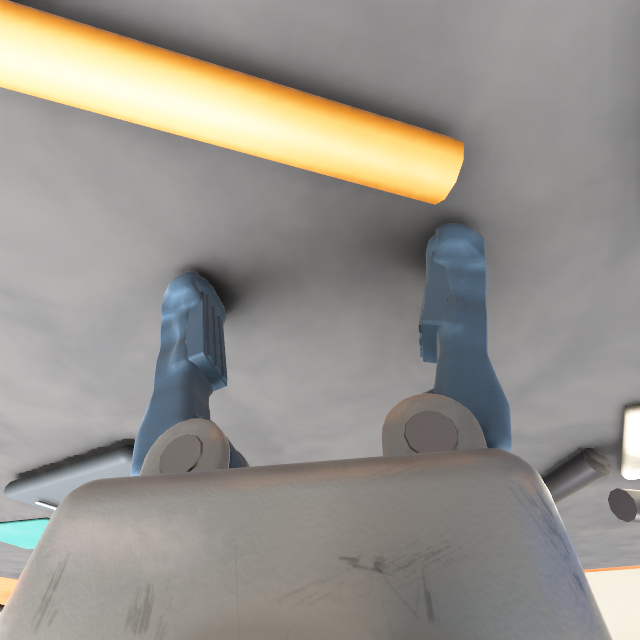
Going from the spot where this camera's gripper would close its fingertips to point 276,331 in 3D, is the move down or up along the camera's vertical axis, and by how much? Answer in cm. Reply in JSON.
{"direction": "down", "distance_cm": 2.1}

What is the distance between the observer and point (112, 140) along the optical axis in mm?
93

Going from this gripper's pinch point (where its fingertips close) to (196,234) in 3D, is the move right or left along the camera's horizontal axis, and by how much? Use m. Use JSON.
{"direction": "left", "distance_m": 0.039}

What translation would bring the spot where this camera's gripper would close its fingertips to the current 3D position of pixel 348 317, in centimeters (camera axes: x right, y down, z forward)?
(1.2, 1.5, 1.5)

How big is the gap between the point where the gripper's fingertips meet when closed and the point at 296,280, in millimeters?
8

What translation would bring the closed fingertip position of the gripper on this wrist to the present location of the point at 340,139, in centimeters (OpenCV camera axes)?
(0.5, -2.4, -4.4)

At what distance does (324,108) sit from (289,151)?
0.012 m

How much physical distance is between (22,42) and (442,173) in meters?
0.089

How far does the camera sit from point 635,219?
0.107m

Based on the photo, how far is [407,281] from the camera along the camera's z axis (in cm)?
12.5

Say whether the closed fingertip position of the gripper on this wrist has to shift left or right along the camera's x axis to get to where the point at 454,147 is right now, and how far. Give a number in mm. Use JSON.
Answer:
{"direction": "right", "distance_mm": 33}

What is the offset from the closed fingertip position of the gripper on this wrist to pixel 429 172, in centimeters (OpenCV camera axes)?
(2.7, -1.9, -4.0)

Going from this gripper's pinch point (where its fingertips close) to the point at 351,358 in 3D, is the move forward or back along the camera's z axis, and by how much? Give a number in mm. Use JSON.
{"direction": "forward", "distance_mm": 33}

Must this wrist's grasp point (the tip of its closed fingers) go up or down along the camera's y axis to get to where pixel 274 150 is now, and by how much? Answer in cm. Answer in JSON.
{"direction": "up", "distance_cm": 2.3}

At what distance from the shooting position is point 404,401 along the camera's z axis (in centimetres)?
6.9

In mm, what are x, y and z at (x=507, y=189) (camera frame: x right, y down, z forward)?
(54, -38, 101)

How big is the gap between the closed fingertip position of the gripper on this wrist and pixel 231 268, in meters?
0.030

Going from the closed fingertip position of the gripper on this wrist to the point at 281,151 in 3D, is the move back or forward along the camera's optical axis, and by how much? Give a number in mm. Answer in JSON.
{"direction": "back", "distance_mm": 42}

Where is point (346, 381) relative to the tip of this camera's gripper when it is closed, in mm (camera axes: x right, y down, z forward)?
(13, 45, 45)
